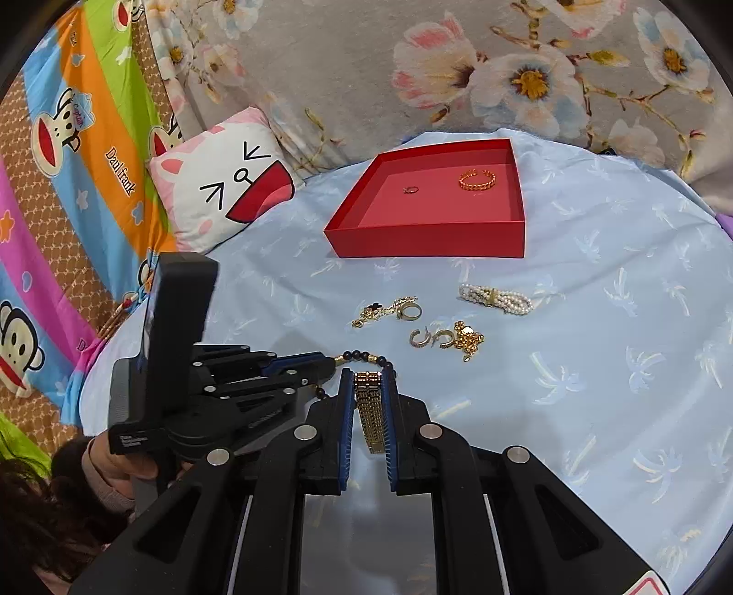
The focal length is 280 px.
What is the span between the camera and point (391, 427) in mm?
79

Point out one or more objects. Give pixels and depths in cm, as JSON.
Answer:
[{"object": "tray", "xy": [426, 238], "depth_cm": 30.3}, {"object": "cat-face cushion", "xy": [225, 183], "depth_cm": 55.8}, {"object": "gold watch", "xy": [372, 414], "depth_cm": 11.9}]

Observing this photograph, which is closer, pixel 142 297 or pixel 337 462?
pixel 337 462

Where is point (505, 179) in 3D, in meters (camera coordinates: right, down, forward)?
(0.214, -0.201, 0.372)

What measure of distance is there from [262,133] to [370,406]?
0.752 meters

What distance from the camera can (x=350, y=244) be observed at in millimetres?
354

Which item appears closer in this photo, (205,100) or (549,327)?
(549,327)

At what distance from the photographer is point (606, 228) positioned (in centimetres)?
24.8

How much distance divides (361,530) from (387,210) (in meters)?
0.406

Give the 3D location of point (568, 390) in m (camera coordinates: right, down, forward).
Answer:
(0.145, 0.060, 0.162)

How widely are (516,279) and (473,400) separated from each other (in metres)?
0.138

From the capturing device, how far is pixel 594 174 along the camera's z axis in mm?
291

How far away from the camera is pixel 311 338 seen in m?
0.285

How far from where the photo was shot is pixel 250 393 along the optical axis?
0.516ft

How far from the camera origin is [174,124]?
549 mm

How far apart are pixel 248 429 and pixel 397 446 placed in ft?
0.323

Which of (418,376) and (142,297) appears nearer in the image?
(418,376)

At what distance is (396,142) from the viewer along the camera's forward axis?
553 millimetres
